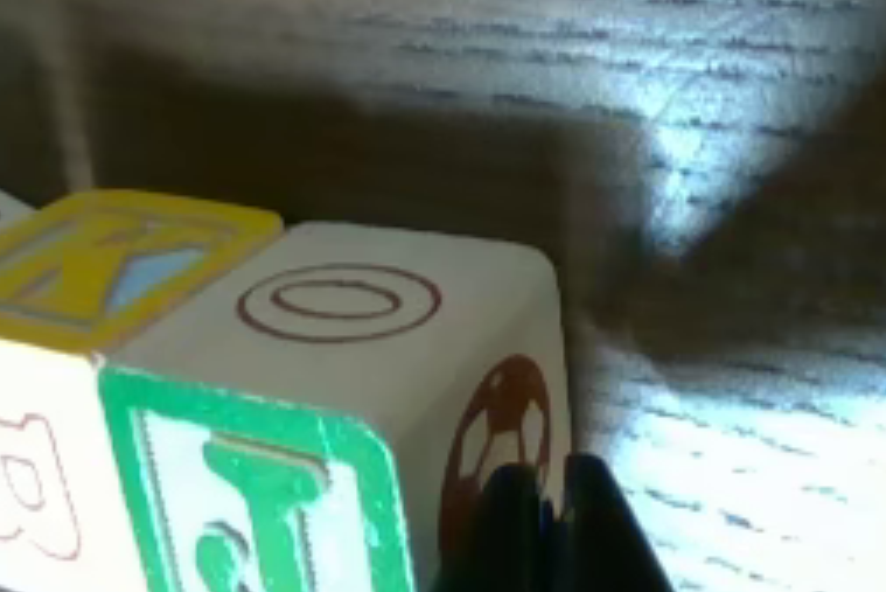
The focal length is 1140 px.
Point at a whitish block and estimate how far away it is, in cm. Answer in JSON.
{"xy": [341, 387], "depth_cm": 8.7}
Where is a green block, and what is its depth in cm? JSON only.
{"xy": [264, 481], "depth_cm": 8.9}
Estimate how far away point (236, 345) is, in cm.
9.4
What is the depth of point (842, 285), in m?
0.095
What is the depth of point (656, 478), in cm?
11.0
